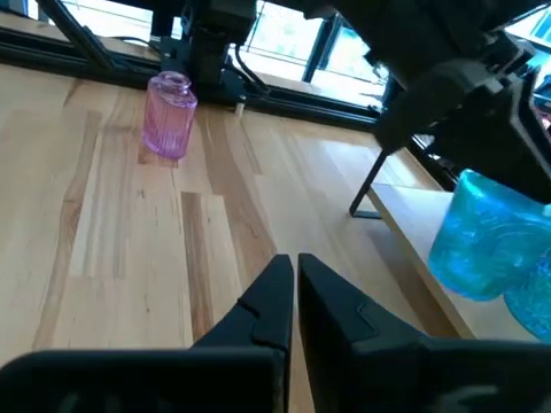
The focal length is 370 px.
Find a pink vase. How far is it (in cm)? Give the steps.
Location: (171, 98)
Edge pixels: (158, 154), (177, 72)
Span in pixels = √((177 − 158)² + (154 − 72)²) = 84 px
Real span ≈ 9.2 cm
Depth = focal length × real span ÷ span in pixels = 370 × 9.2 ÷ 84 = 40.5 cm
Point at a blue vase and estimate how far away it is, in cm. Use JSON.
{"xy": [502, 228], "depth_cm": 24.0}
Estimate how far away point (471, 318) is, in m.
0.299
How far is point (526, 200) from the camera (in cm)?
24.0
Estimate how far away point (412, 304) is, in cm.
35.6
